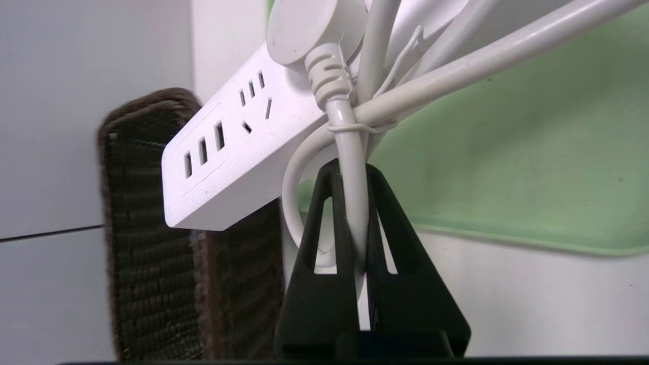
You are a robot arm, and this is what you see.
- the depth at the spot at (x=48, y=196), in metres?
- I'd estimate 0.309 metres.
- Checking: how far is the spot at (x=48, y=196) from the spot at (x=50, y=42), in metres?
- It's about 0.146 metres.
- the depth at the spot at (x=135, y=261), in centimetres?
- Looks like 35.2 centimetres.
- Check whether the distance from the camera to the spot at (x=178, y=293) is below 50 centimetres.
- Yes.
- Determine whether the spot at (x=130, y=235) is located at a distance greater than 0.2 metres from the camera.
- Yes.
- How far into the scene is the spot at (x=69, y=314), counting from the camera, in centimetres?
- Roughly 32.6 centimetres.
